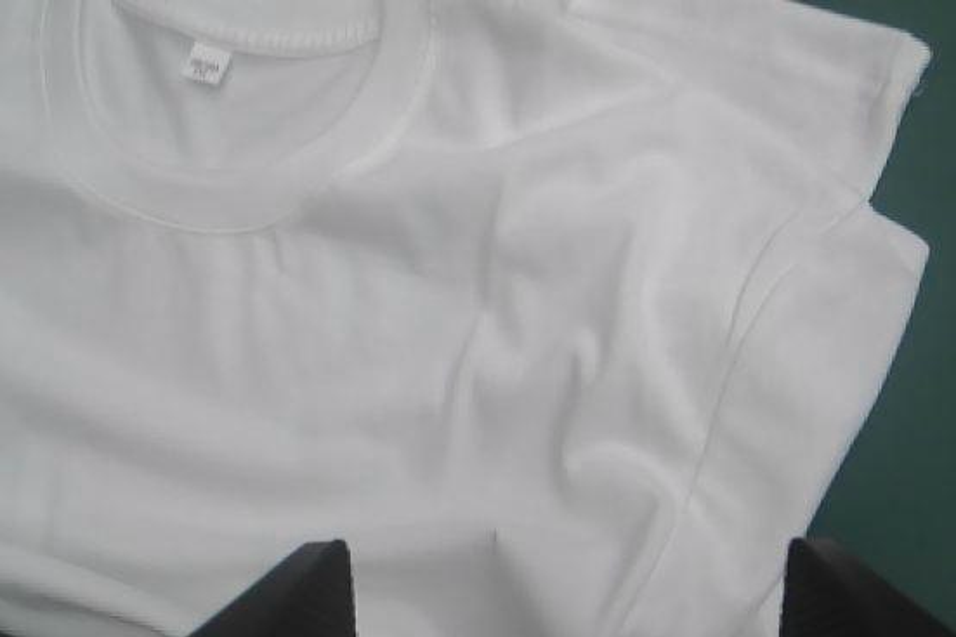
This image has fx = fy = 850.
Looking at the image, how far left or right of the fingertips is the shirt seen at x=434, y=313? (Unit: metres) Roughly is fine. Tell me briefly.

0.04 m left, more or less.

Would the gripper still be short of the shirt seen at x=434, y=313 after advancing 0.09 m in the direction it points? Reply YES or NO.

YES.

